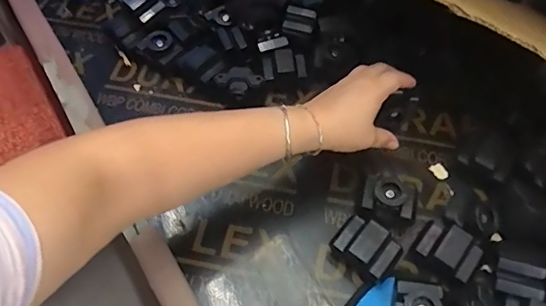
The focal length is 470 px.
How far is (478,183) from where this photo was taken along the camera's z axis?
0.498 m

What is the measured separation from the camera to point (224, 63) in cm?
56.5

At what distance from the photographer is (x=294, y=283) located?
447 millimetres

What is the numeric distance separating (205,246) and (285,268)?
0.083 meters

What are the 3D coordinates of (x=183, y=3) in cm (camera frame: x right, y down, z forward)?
(-11.8, -19.6, 60.8)

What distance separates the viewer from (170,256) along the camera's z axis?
462 millimetres

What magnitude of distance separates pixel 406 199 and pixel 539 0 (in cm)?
35.3

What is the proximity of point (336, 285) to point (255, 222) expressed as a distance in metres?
0.103

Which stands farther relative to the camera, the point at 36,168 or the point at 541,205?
the point at 541,205

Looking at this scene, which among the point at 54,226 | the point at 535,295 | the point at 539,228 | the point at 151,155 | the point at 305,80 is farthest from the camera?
the point at 305,80

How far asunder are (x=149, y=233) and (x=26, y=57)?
0.703 metres

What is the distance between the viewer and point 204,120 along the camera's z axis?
0.393 meters

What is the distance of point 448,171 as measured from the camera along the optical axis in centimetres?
52.5

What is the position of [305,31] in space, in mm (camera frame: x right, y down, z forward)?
(41, -151, 578)

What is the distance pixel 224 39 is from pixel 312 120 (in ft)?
0.662

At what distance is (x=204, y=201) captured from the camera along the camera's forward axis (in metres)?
0.495

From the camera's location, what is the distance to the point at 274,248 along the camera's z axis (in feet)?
1.534

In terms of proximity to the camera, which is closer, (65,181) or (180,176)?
(65,181)

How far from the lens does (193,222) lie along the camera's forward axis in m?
0.490

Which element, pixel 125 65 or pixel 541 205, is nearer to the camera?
pixel 541 205

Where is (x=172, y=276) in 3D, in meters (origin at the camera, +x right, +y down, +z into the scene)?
(-0.097, 0.119, 0.450)

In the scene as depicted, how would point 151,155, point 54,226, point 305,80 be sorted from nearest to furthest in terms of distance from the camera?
point 54,226, point 151,155, point 305,80

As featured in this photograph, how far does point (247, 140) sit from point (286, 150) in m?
0.039
